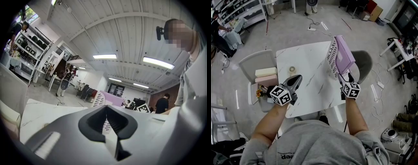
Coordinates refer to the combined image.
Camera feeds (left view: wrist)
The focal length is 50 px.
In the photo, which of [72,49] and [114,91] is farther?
[114,91]

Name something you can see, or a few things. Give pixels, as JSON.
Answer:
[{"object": "distant folder", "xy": [112, 98]}]

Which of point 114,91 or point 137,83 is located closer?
point 137,83

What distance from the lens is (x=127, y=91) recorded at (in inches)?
178.17

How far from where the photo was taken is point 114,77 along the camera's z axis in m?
4.469

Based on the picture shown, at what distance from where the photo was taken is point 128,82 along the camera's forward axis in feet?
13.675

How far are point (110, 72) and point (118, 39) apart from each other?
2.912m

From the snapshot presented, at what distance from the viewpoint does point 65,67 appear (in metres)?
5.748

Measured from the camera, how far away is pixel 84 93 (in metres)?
3.132

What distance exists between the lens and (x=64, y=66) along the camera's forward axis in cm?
567.4

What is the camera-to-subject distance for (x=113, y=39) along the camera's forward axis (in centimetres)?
145.1

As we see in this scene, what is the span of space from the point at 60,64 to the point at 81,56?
520.8 cm

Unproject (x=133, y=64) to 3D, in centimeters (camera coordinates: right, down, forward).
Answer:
(143.2, -88.2, 214.8)

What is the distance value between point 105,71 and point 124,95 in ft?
9.771

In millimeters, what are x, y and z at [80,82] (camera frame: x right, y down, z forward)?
(-2319, 112, 4481)

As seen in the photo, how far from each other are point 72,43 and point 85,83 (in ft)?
10.959

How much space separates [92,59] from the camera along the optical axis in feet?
11.000

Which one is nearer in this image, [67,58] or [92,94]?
[92,94]
